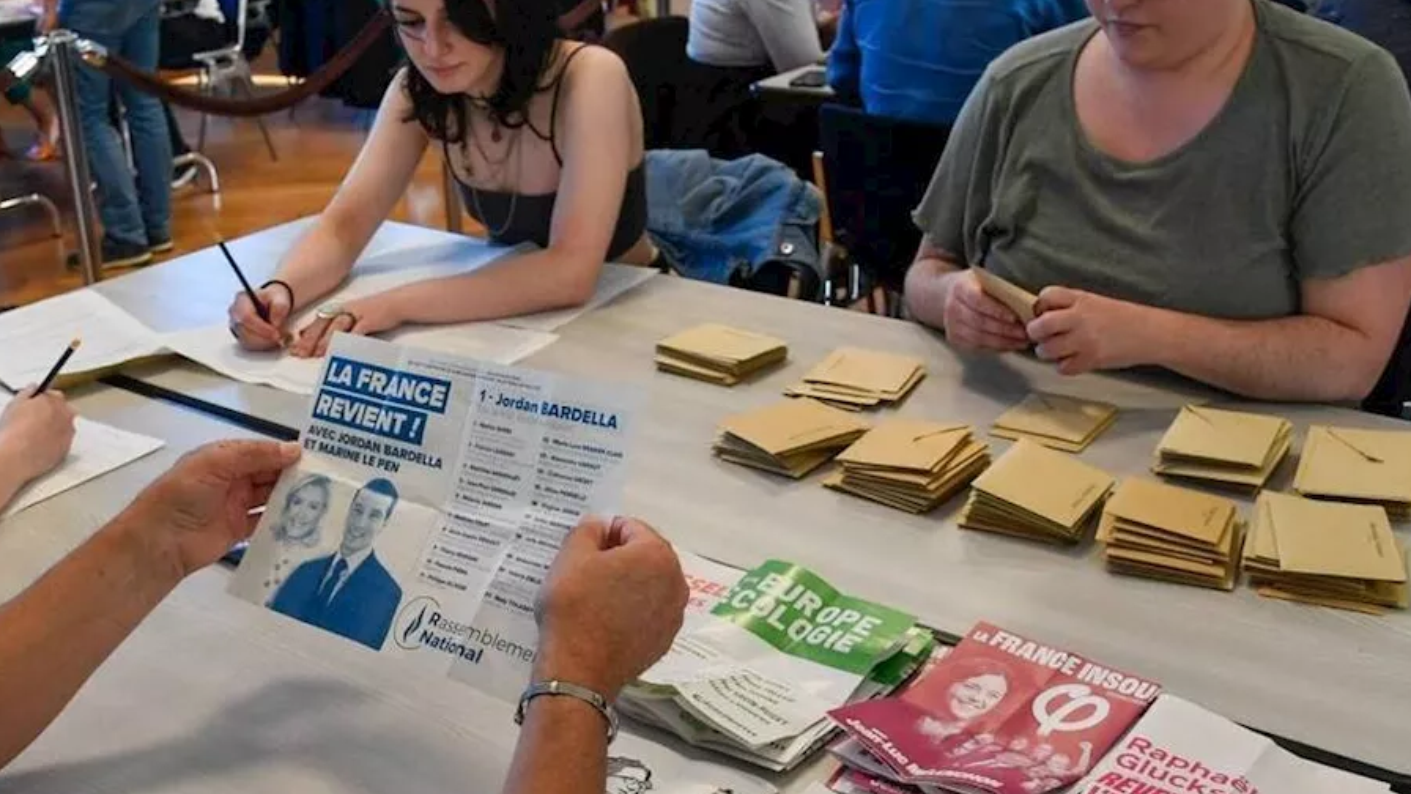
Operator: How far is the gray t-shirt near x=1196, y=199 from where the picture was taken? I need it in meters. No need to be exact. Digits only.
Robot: 1.87
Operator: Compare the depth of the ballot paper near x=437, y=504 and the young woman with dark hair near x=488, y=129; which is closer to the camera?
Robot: ballot paper
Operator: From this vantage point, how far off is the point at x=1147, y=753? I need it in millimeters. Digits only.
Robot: 1343
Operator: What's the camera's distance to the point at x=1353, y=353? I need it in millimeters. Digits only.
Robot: 1793
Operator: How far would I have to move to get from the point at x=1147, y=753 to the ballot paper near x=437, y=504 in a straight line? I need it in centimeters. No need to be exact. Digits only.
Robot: 50
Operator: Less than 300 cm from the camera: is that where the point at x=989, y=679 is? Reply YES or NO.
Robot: YES.
